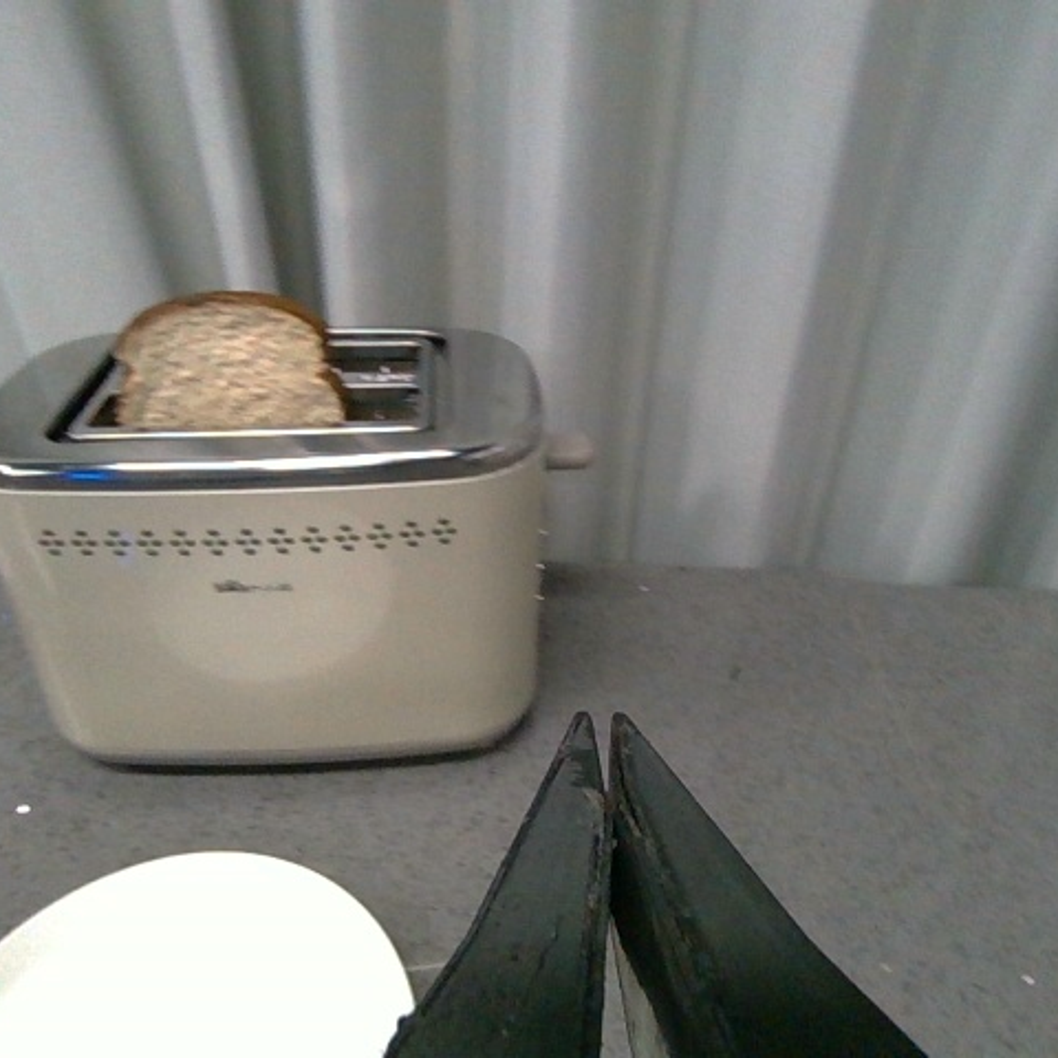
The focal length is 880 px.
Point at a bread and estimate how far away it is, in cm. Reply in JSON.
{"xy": [223, 358], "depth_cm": 37.6}
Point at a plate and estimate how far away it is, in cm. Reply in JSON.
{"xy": [203, 953], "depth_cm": 36.5}
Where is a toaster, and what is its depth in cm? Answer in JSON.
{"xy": [236, 596], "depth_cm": 38.0}
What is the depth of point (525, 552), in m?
0.402
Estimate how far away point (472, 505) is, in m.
0.368
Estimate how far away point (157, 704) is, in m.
0.413
